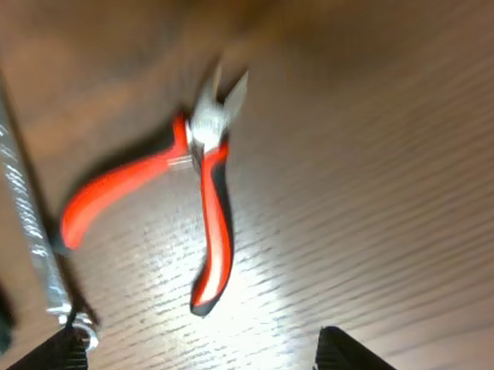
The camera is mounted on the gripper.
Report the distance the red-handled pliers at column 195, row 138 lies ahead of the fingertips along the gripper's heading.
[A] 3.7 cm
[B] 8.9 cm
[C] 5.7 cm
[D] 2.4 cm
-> [B] 8.9 cm
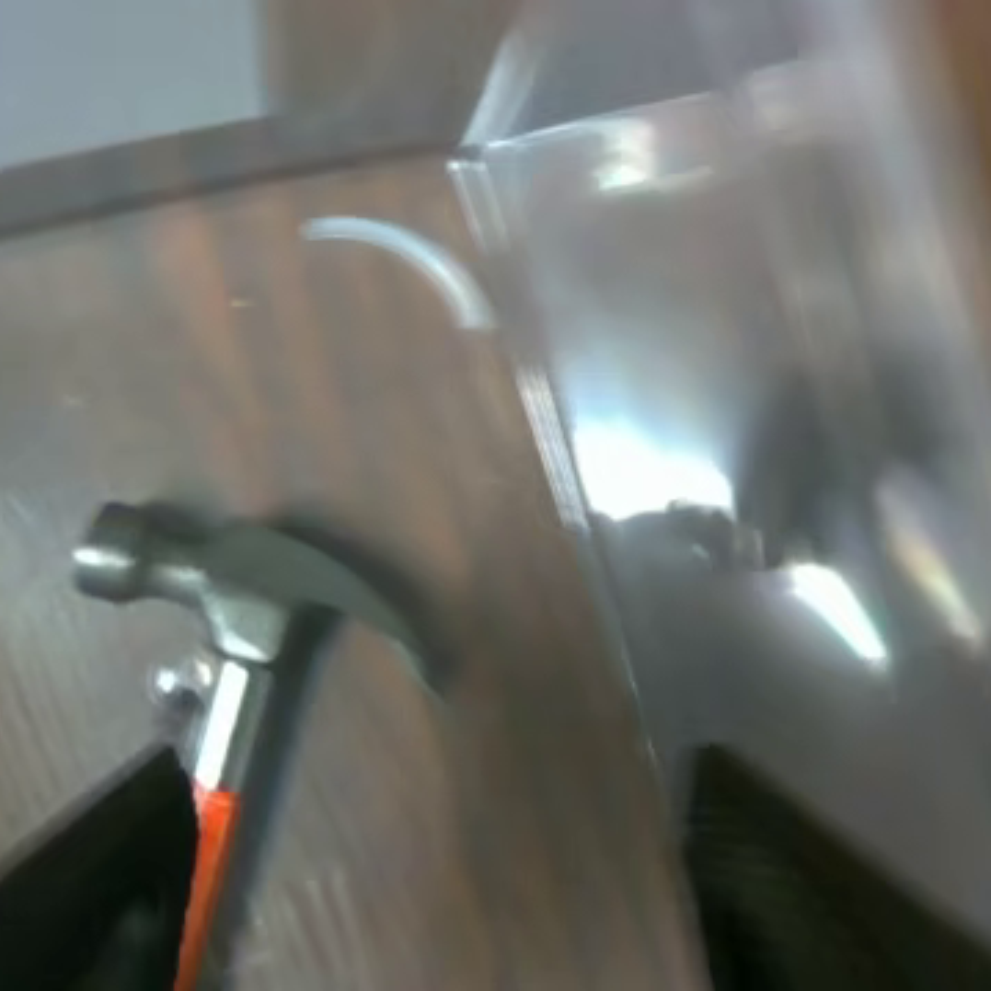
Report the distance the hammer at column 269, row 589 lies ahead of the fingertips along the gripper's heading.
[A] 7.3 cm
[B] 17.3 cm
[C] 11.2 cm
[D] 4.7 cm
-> [A] 7.3 cm
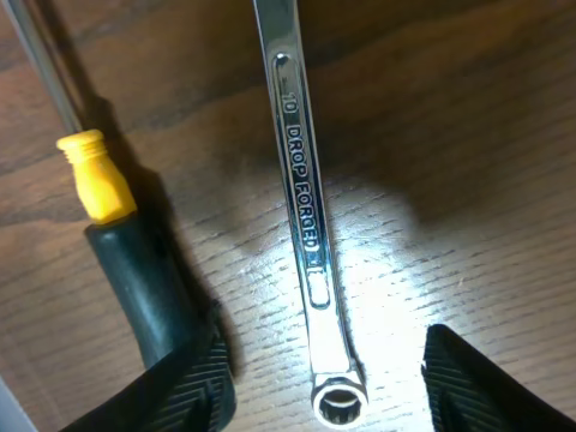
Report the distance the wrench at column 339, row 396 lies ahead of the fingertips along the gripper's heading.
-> 2.1 cm
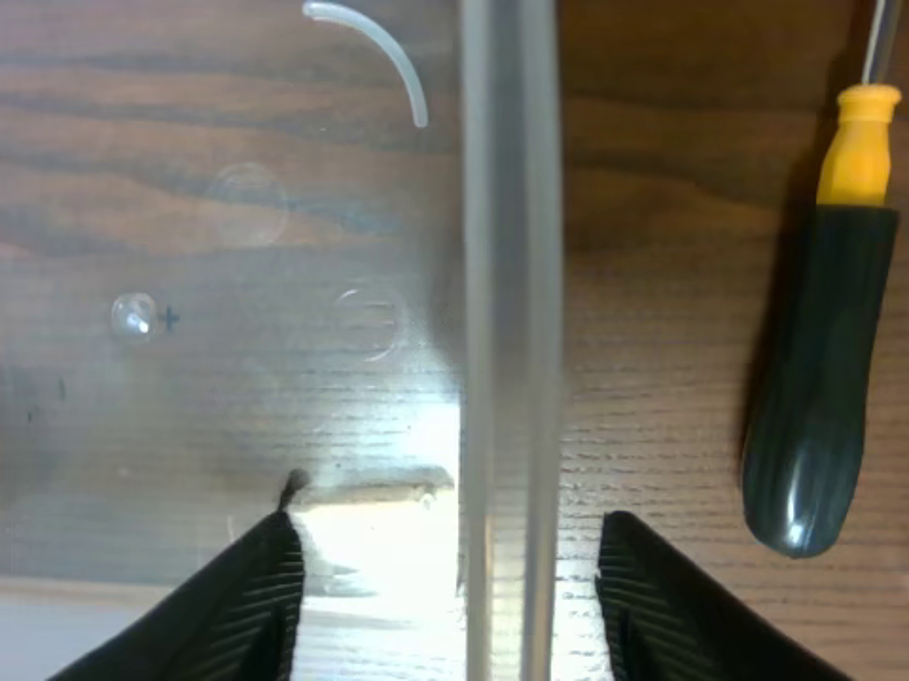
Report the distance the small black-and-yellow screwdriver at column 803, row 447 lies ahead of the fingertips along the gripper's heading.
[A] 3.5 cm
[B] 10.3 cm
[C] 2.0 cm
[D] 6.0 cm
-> [A] 3.5 cm
